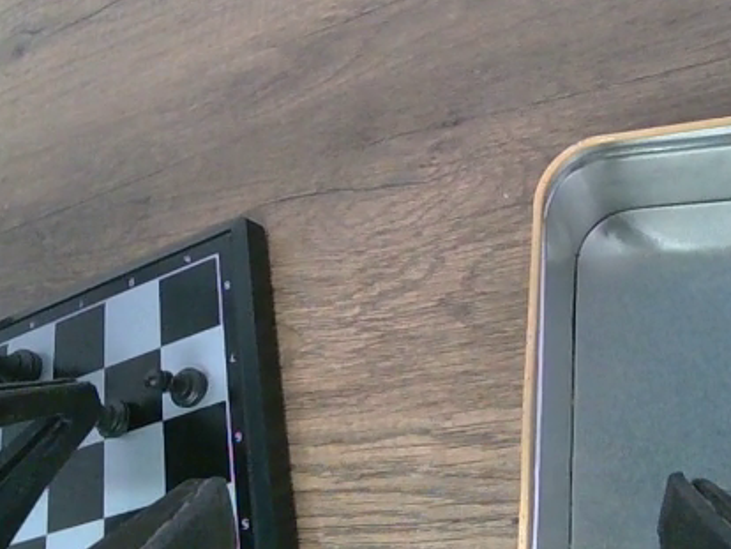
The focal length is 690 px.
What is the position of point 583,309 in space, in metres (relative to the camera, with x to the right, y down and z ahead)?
(0.074, 0.012, 0.228)

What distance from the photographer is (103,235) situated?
0.37 m

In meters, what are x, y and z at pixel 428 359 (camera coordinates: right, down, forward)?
(0.024, 0.031, 0.255)

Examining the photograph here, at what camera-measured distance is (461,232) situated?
0.869ft

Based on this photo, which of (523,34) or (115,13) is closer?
(523,34)

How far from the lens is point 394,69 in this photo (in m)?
0.31

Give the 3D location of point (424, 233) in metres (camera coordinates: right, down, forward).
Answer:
(0.024, -0.016, 0.273)

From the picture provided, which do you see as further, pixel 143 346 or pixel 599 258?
pixel 143 346

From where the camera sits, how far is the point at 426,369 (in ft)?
0.83

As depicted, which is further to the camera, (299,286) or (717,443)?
(299,286)

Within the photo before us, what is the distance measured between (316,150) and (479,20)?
0.09m

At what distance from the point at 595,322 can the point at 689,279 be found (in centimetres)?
3.3

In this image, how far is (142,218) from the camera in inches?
14.12

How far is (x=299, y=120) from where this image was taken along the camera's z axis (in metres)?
0.33

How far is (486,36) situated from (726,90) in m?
0.10

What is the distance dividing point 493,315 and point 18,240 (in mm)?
287

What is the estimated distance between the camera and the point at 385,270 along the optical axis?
0.28 m

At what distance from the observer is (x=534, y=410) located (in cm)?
17.3

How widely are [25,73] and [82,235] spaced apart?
5.95 inches

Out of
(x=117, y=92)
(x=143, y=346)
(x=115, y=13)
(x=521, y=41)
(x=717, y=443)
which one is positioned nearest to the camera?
(x=717, y=443)

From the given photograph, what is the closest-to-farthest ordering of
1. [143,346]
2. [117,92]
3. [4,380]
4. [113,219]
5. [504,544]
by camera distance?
[504,544] → [143,346] → [4,380] → [113,219] → [117,92]

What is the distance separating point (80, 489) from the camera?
29.7cm

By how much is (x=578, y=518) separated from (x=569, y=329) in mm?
59
